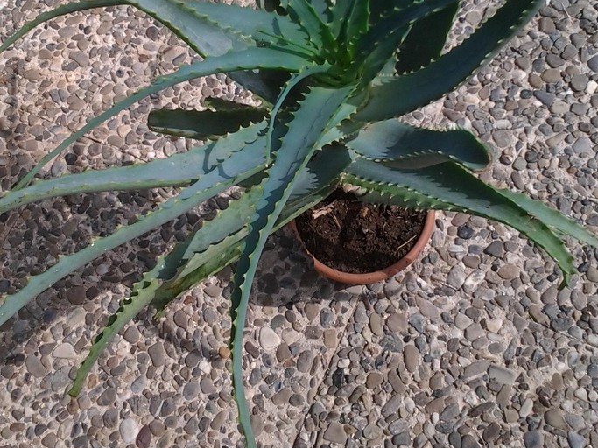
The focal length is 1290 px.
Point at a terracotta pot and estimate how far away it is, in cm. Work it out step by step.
Pixel: (380, 273)
Edge pixels: (317, 271), (425, 246)
Size in the image = sqrt((425 - 317)^2 + (271 - 246)^2) = 111 px
True size: about 14.8 cm
Distance from the camera = focal length * true size / size in the image = 1290 * 14.8 / 111 = 172.0 cm
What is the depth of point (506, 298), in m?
1.746
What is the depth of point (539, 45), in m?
1.952
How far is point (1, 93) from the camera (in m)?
2.012
